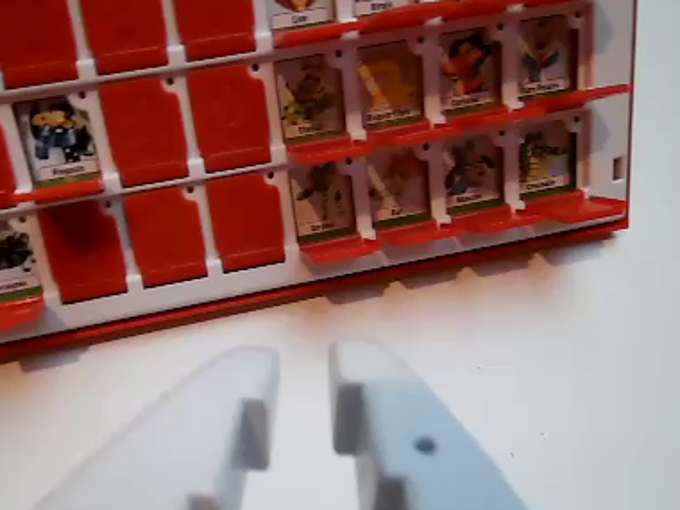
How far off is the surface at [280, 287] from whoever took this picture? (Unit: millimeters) Its depth is about 248mm.
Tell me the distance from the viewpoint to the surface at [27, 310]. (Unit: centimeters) Approximately 21.5cm.
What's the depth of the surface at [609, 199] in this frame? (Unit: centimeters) About 26.1cm from the camera.
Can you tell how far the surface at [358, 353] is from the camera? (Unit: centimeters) Close to 10.3cm.
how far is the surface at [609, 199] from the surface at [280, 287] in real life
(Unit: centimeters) Straight line: 13.3cm.
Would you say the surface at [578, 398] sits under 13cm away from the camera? no
